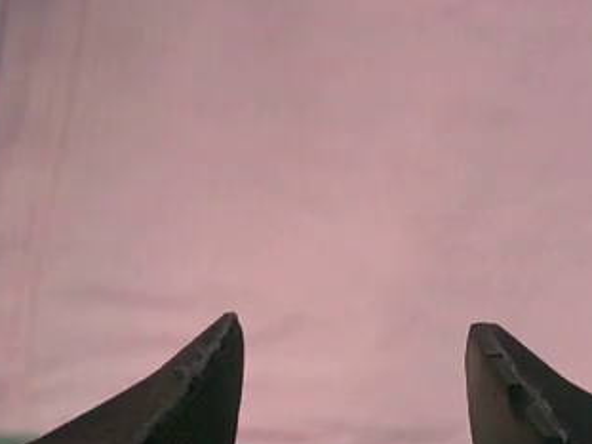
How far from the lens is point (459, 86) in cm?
27.7

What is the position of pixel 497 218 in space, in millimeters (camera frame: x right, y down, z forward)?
(82, -2, 297)

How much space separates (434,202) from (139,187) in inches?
4.39

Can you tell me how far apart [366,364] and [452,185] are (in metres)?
0.084

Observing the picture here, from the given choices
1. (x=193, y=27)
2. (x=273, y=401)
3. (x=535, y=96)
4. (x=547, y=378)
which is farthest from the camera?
(x=273, y=401)

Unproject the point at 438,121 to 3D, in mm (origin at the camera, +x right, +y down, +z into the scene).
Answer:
(54, -38, 281)

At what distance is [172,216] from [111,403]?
18.3 centimetres

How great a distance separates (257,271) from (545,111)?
12.8 centimetres

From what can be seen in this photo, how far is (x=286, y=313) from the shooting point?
0.987 feet

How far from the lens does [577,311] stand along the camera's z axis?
31.6 centimetres

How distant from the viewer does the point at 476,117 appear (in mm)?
282

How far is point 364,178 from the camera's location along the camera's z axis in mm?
285

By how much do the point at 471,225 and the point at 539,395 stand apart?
202 mm

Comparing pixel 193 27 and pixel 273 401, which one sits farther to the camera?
pixel 273 401

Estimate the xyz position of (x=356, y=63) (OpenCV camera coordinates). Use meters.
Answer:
(0.022, -0.057, 0.271)

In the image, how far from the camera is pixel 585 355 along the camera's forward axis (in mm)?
324

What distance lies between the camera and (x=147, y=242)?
0.934 ft

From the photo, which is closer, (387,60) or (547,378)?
(547,378)

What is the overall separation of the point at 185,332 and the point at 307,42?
0.395ft

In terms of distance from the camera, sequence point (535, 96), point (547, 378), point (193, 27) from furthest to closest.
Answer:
point (535, 96)
point (193, 27)
point (547, 378)

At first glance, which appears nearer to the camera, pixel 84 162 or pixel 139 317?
pixel 84 162

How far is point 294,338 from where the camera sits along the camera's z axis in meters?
0.305

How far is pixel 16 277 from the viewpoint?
0.284m
